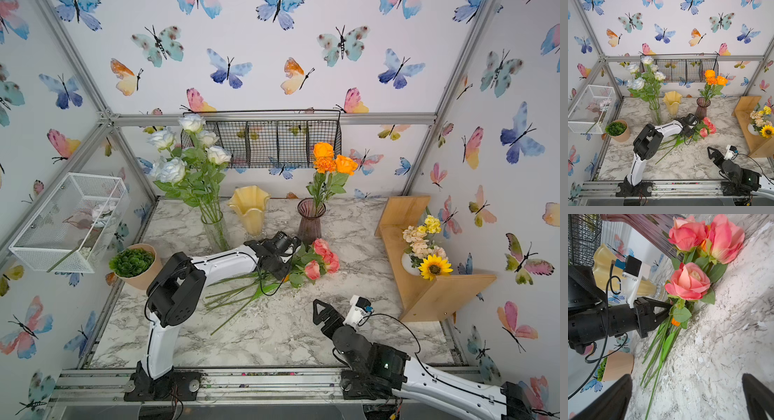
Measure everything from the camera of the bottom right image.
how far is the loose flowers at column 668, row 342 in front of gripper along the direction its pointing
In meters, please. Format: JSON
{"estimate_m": 0.181}
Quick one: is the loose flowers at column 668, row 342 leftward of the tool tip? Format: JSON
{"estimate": true}
